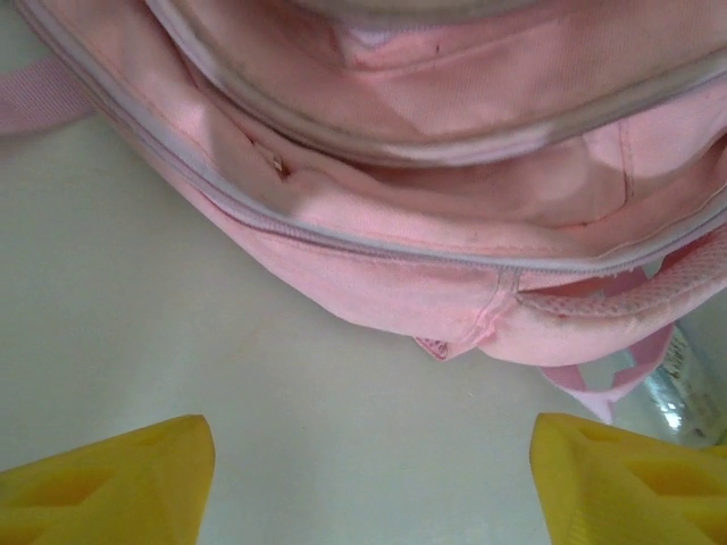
The backpack @ (375, 261) appears at a camera distance of 13.9 cm.
The point at (595, 305) appears at a camera distance of 14.9 cm.
The point at (386, 126) appears at a camera distance of 13.2 cm.
The point at (5, 293) appears at a camera distance of 16.2 cm.
The point at (429, 390) appears at a camera distance of 20.2 cm.
